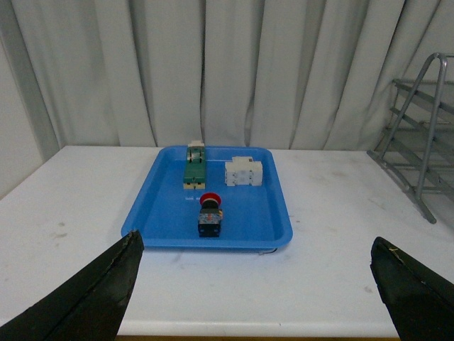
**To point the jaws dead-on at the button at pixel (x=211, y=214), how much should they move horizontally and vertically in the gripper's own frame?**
Go 0.034m left and 0.218m down.

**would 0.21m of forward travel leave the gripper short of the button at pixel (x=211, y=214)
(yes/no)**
yes

